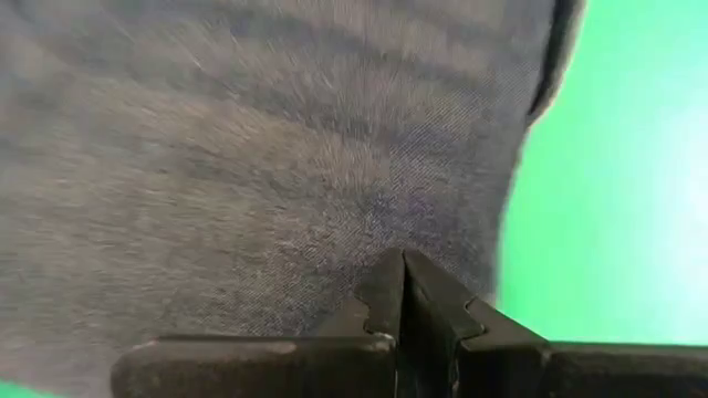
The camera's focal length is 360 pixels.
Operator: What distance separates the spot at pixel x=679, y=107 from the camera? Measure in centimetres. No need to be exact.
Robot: Roughly 17 cm.
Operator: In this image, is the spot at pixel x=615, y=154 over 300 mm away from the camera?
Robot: No.
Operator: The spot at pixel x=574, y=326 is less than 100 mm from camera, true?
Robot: No.
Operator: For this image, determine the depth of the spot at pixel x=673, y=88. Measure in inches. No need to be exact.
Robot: Roughly 7 in.
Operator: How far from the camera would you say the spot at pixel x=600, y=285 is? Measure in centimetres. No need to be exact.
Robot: Roughly 16 cm.
